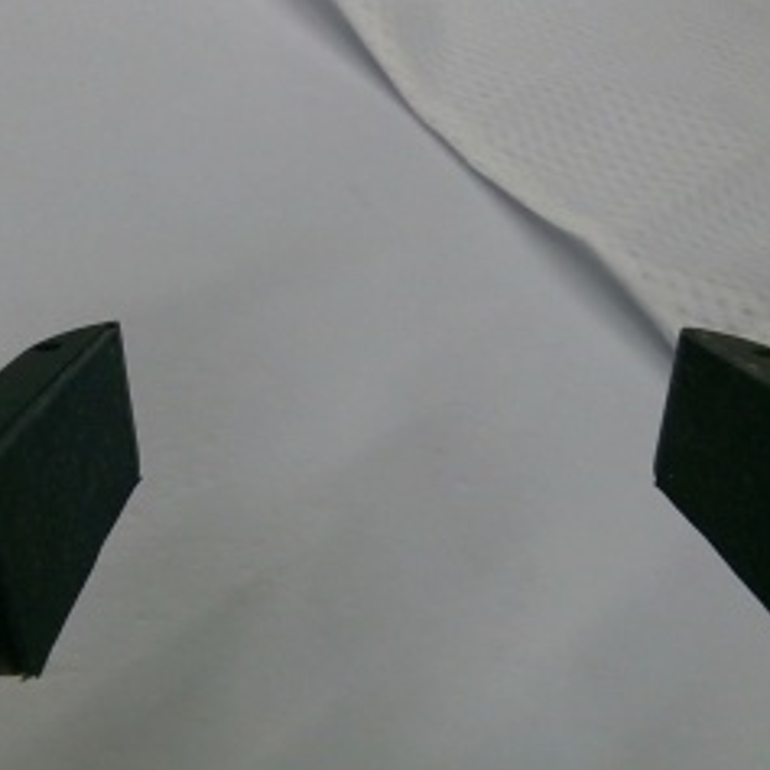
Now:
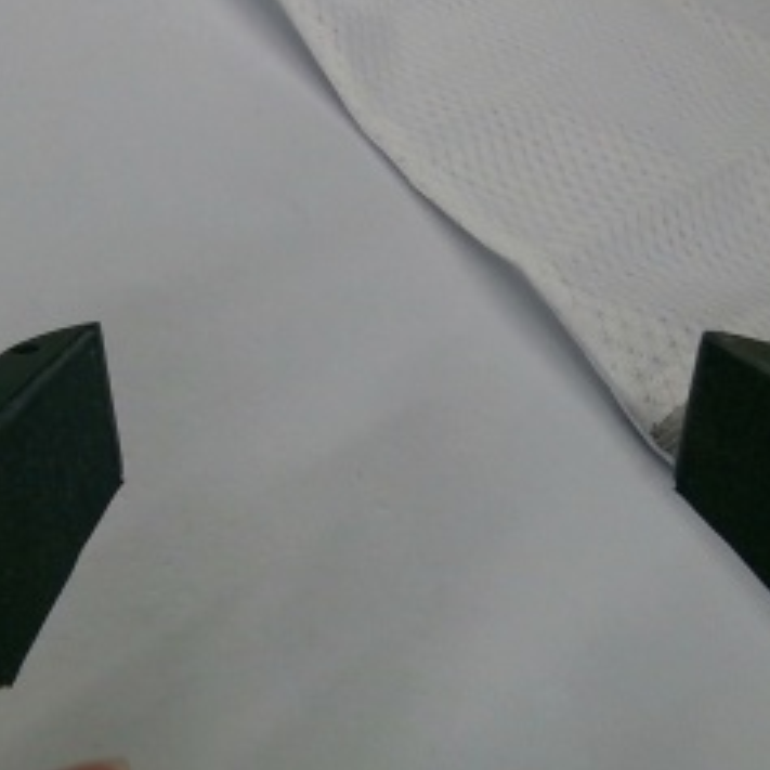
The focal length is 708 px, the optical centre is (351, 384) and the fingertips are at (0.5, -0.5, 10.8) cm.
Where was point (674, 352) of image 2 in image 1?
[749, 320]
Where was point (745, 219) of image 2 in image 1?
out of view
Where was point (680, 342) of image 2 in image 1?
[755, 310]
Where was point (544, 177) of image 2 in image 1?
[602, 152]
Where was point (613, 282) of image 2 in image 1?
[680, 253]
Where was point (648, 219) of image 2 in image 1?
[710, 189]
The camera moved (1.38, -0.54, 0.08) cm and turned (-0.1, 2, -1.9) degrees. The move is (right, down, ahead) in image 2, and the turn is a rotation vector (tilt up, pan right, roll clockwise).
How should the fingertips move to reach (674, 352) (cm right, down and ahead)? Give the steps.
Match in image 1: (749, 320)
Lens distortion: small
Corrected for the turn = (749, 320) rotated by (0.1, -2, 1.9) degrees = (719, 333)
Parallax in x = 719 − 674 = 45 px
Pixels from centre = 719 − 351 = 368 px
Depth = (focal length × move right − pixels from centre × move ahead) ÷ parallax = (708 × 1.38 − 368 × 0.08) ÷ 45 = (977.04 − 29.44) ÷ 45 = 947.6 ÷ 45 = 21.1 cm
Right of the camera = (x − centre x) × depth ÷ focal length = (674 − 351) × 21.1 ÷ 708 = 9.6 cm
Down from the camera = (y − centre y) × depth ÷ focal length = (352 − 384) × 21.1 ÷ 708 = -1.0 cm
Offset = (right, down, depth) − fingertips = (9.6, -1.0, 21.1) − (0.5, -0.5, 10.8) = (9.1, -0.5, 10.3) cm
Would the fingertips close on that exact spot? no
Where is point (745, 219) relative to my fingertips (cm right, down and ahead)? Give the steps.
Match in image 1: out of view, so can't triangulate
Estimated depth ≈ 24.8 cm
Right of the camera = (x − centre x) × depth ÷ focal length = (745 − 351) × 24.8 ÷ 708 = 13.8 cm
Down from the camera = (y − centre y) × depth ÷ focal length = (219 − 384) × 24.8 ÷ 708 = -5.8 cm
Offset = (right, down, depth) − fingertips = (13.8, -5.8, 24.8) − (0.5, -0.5, 10.8) = (13.3, -5.3, 14.0) cm
Would the fingertips close on that exact spot? no
